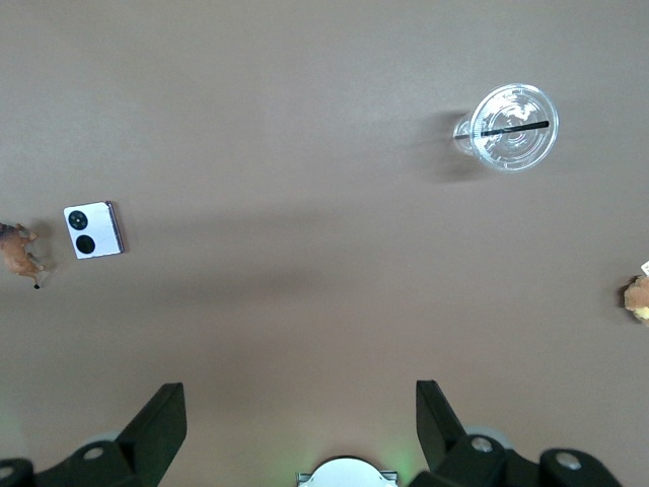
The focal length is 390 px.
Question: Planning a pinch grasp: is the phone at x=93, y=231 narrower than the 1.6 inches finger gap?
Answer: Nope.

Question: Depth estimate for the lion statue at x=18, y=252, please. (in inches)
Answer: About 24.0 inches.

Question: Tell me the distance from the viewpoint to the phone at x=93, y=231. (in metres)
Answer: I'd say 0.622 metres.

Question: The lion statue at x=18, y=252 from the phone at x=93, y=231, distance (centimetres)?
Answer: Roughly 11.7 centimetres.

